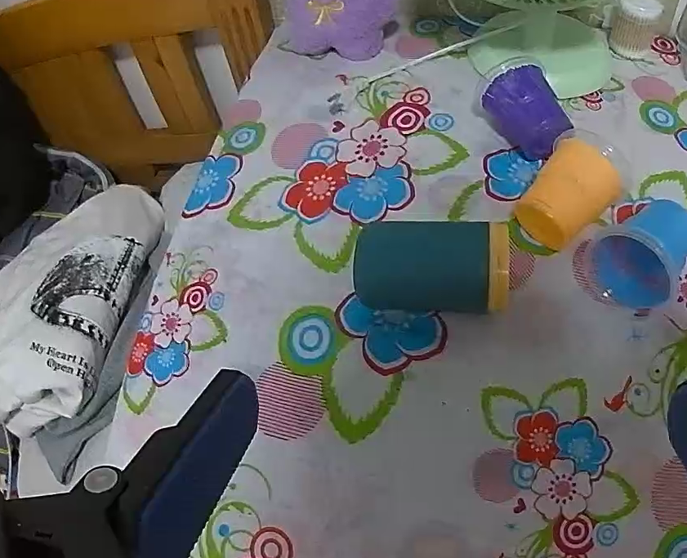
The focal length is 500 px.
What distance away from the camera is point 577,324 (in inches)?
13.82

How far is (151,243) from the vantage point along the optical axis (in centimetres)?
67.3

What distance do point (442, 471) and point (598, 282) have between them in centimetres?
19.4

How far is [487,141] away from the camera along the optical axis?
46.5 cm

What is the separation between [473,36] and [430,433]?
0.488 metres

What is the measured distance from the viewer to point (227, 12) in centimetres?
60.1

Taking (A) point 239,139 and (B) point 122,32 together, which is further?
(B) point 122,32

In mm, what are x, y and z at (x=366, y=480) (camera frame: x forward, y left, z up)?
(324, -10, -137)

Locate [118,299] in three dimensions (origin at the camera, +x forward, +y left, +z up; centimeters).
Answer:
(58.8, 28.5, -3.0)

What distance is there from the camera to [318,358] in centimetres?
37.8

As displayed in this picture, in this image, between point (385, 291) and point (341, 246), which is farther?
point (341, 246)

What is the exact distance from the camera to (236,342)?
1.304 feet

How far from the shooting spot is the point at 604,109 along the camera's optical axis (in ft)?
1.530

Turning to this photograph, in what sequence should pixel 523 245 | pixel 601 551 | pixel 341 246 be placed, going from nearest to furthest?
1. pixel 601 551
2. pixel 523 245
3. pixel 341 246

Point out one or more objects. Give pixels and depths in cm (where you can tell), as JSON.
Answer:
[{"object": "dark teal cup", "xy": [427, 266], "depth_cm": 34.4}, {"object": "purple cup", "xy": [525, 103], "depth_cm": 41.0}, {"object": "floral worktop", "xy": [439, 487], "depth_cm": 31.2}, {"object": "orange cup", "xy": [570, 193], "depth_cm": 35.1}, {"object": "blue cup", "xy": [640, 254]}]

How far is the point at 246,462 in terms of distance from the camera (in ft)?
1.131

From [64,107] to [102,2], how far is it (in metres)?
0.275

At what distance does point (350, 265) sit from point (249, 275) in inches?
3.50
